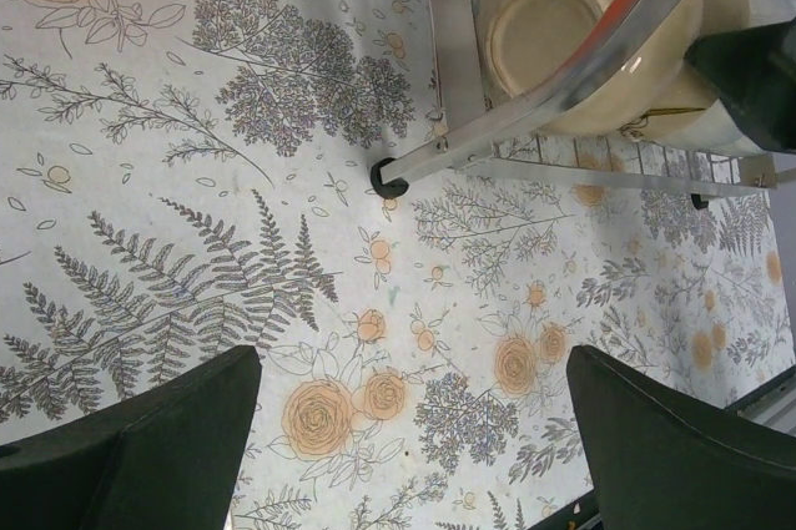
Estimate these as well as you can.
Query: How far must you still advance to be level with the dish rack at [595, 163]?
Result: Looks like 27.8 cm.
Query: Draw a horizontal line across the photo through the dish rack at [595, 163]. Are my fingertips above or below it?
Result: The fingertips appear below the dish rack at [595, 163] in the photo.
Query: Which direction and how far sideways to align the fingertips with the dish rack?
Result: Roughly 14.4 cm to the right.
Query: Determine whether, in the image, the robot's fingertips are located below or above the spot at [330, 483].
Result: The robot's fingertips appear above the spot at [330, 483] in the image.
